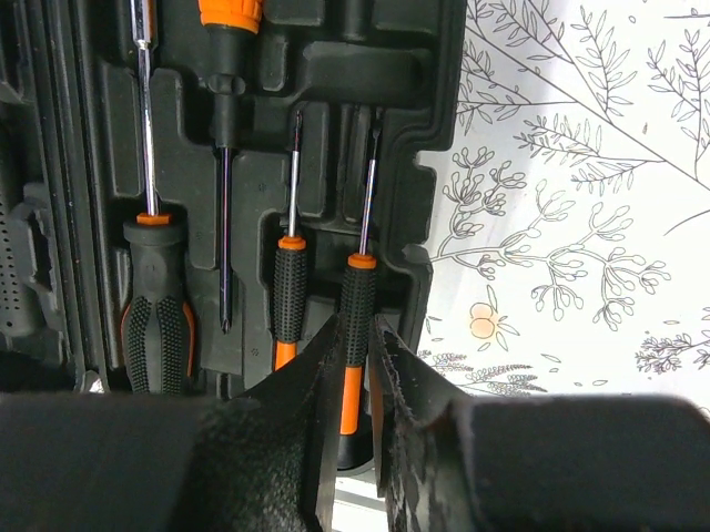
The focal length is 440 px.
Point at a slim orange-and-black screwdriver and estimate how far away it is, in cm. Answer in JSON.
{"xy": [358, 283], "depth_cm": 16.5}
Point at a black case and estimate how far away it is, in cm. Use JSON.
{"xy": [336, 60], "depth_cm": 15.8}
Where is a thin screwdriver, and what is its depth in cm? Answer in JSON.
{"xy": [292, 259], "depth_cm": 17.4}
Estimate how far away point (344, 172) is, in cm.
16.3
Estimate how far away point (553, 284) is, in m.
0.184
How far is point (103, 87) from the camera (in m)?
0.170
